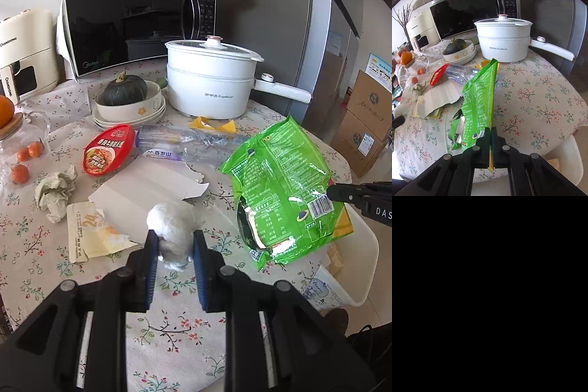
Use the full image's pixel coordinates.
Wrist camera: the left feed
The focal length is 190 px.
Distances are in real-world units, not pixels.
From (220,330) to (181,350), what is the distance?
5.0 cm

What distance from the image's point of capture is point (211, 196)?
296 mm

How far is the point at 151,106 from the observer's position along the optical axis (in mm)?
345

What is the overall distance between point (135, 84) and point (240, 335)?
412 millimetres

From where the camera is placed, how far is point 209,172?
0.33m

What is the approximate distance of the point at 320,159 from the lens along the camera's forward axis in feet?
0.64

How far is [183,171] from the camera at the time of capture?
0.32 metres

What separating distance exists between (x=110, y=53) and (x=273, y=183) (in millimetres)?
473

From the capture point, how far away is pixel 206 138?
12.15 inches

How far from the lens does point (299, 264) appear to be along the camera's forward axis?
233 millimetres

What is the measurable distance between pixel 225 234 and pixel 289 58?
0.62 m

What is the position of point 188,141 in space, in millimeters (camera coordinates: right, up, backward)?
(-12, 92, -307)

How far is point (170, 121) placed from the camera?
0.42 meters

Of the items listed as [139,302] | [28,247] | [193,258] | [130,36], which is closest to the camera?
[139,302]

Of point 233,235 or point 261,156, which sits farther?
point 233,235

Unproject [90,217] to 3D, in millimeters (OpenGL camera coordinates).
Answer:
(-150, -32, -236)

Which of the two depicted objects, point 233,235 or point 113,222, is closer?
point 113,222
